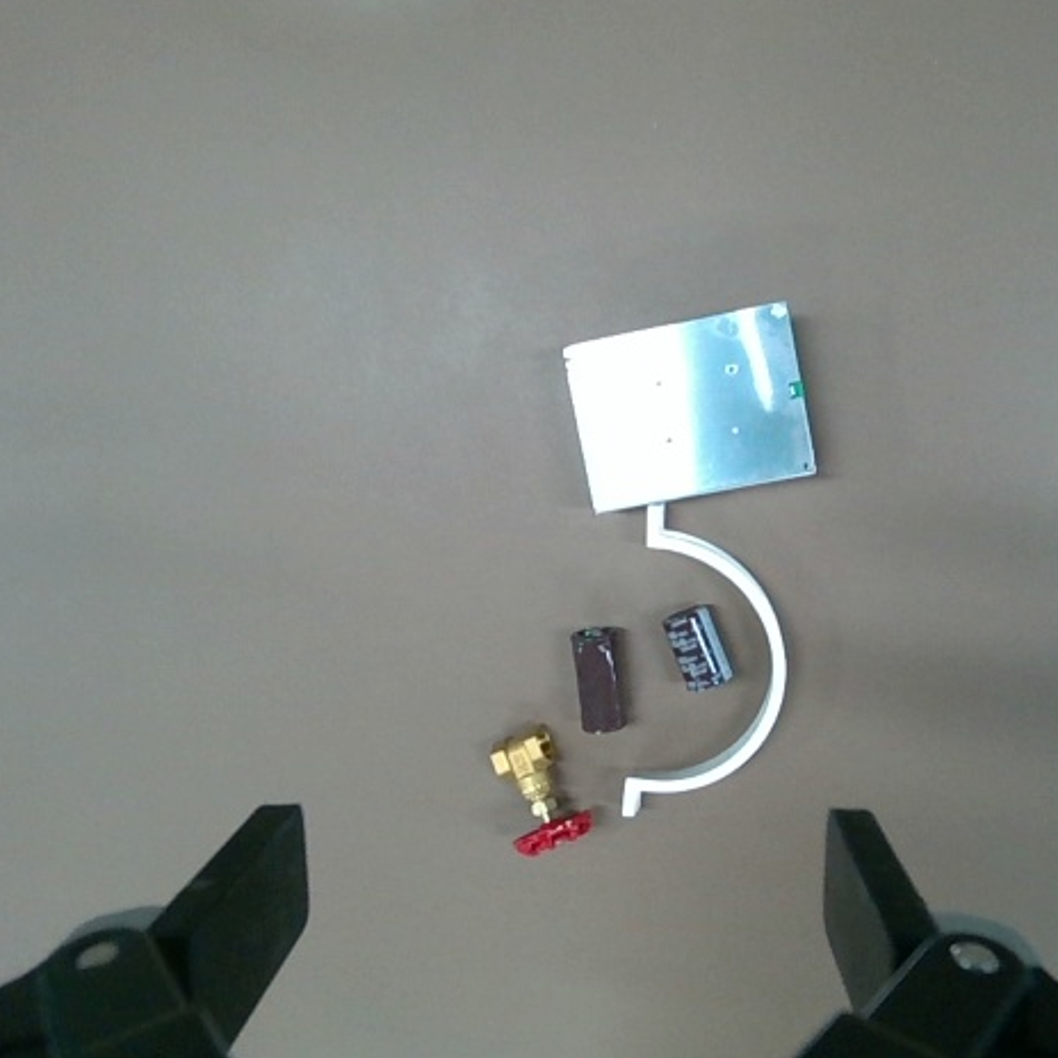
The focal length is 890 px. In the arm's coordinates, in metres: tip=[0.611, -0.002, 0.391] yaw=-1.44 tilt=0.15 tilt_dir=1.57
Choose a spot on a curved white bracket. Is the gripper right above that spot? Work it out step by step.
Curved white bracket: at (687, 546)
Going straight down, the gripper lands at: (697, 577)
Offset right in the picture ≈ -0.004 m
Offset up in the picture ≈ 0.023 m
Picture right, in the arm's axes = (cos(yaw), sin(yaw)) = (cos(-1.44), sin(-1.44)) = (0.130, -0.991)
Picture up, in the arm's axes = (-sin(yaw), cos(yaw)) = (0.991, 0.130)
Move = offset right × picture right + offset up × picture up = -0.004 × (0.130, -0.991) + 0.023 × (0.991, 0.130) = (0.022, 0.007) m
Goal = tip + move = (0.611, -0.002) + (0.022, 0.007) = (0.633, 0.005) m
Length of the move = √(0.022² + 0.007²) = 0.023 m
Lined up (within 0.02 m)? 0.023 ≥ 0.02, so no
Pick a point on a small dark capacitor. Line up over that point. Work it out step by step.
Small dark capacitor: at (600, 701)
Going straight down, the gripper lands at: (697, 577)
Offset right in the picture ≈ -0.060 m
Offset up in the picture ≈ -0.076 m
Picture right, in the arm's axes = (cos(yaw), sin(yaw)) = (cos(-1.44), sin(-1.44)) = (0.130, -0.991)
Picture up, in the arm's axes = (-sin(yaw), cos(yaw)) = (0.991, 0.130)
Move = offset right × picture right + offset up × picture up = -0.060 × (0.130, -0.991) + (-0.076) × (0.991, 0.130) = (-0.083, 0.050) m
Goal = tip + move = (0.611, -0.002) + (-0.083, 0.050) = (0.528, 0.048) m
Length of the move = √((-0.083)² + 0.050²) = 0.097 m
Lined up before the move (within 0.02 m)? 0.097 ≥ 0.02, so no
